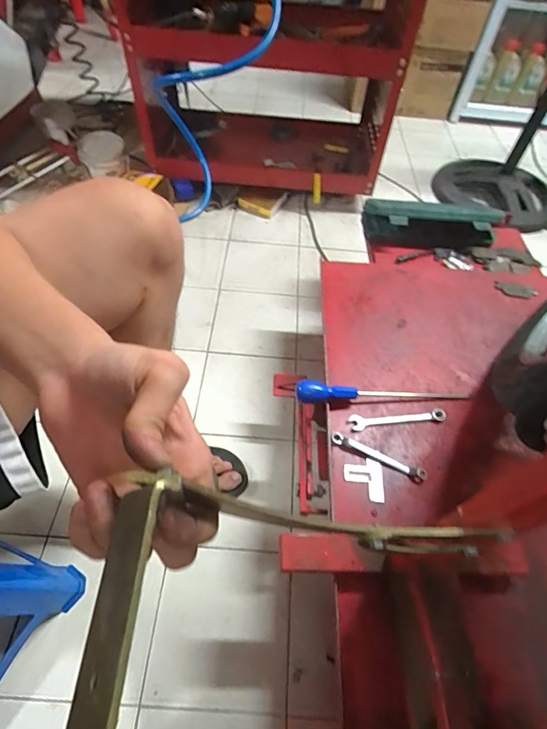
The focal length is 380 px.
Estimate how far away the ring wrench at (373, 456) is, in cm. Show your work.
Opposite edges: (331, 435), (425, 479)
True size parallel to the image plane ≈ 14.9 cm
Size in pixels = √((425 − 331)² + (479 − 435)²) = 104 px
Distance from the camera = focal length × true size ÷ size in pixels = 380 × 14.9 ÷ 104 = 54.4 cm
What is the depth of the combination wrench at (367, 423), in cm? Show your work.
Opposite edges: (347, 423), (446, 415)
True size parallel to the image plane ≈ 15.3 cm
Size in pixels = √((446 − 347)² + (423 − 415)²) = 99 px
Distance from the camera = focal length × true size ÷ size in pixels = 380 × 15.3 ÷ 99 = 58.7 cm
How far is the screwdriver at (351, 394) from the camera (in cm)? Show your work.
Opposite edges: (295, 394), (470, 394)
True size parallel to the image plane ≈ 27.2 cm
Size in pixels = 470 − 295 = 175 px
Distance from the camera = focal length × true size ÷ size in pixels = 380 × 27.2 ÷ 175 = 59.1 cm
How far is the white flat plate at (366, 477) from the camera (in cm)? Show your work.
Opposite edges: (370, 459), (370, 501)
True size parallel to the image plane ≈ 5.9 cm
Size in pixels = 501 − 459 = 42 px
Distance from the camera = focal length × true size ÷ size in pixels = 380 × 5.9 ÷ 42 = 53.4 cm
